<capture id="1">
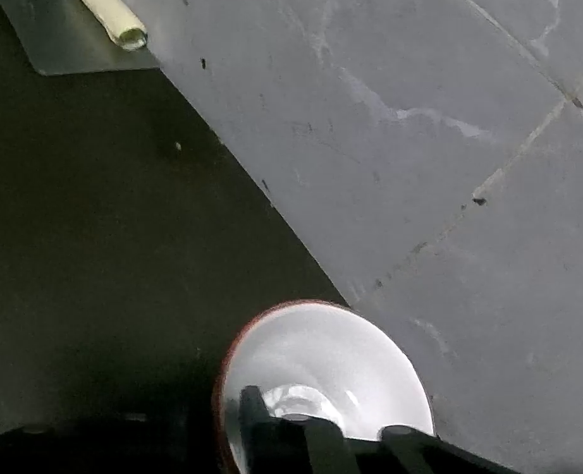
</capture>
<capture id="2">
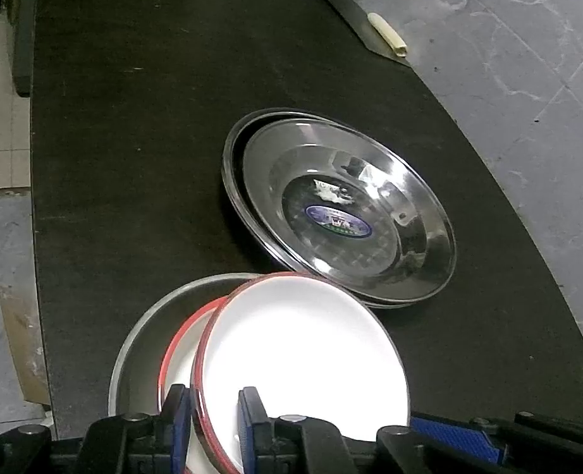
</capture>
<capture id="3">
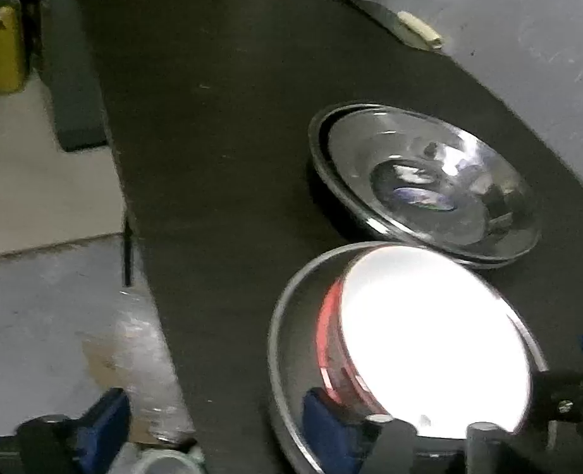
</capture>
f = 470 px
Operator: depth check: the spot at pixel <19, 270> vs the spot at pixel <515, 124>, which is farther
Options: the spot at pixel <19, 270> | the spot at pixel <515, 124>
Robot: the spot at pixel <19, 270>
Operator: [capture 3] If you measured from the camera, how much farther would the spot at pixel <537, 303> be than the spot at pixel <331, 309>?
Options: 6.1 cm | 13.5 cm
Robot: 13.5 cm
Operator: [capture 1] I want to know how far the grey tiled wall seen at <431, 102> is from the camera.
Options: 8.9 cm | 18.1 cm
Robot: 18.1 cm
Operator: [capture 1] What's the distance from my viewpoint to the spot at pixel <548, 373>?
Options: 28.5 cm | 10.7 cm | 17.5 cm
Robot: 17.5 cm
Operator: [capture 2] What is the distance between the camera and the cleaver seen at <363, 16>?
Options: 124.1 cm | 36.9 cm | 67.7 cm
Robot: 67.7 cm
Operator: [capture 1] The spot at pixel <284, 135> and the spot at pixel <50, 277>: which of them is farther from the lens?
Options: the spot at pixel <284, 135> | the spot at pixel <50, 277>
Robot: the spot at pixel <284, 135>
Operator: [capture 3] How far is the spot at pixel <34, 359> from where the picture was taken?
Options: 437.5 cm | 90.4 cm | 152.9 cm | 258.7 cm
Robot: 90.4 cm
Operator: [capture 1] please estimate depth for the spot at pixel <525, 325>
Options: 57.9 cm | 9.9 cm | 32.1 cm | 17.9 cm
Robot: 17.9 cm
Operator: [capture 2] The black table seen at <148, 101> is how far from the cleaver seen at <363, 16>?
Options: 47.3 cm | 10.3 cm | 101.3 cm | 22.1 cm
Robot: 47.3 cm
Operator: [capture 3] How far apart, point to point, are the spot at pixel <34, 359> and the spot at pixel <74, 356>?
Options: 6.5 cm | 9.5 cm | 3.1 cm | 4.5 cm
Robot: 9.5 cm
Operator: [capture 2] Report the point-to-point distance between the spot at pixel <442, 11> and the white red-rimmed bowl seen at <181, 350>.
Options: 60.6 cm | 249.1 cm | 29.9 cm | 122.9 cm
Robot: 60.6 cm
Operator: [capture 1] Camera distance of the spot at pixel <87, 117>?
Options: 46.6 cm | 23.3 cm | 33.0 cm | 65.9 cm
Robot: 23.3 cm
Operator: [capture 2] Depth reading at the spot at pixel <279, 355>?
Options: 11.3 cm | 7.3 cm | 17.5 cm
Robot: 17.5 cm
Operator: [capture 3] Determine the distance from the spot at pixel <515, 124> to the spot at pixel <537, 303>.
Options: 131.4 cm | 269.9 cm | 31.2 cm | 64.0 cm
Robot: 31.2 cm
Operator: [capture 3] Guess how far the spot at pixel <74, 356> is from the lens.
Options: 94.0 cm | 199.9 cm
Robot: 94.0 cm
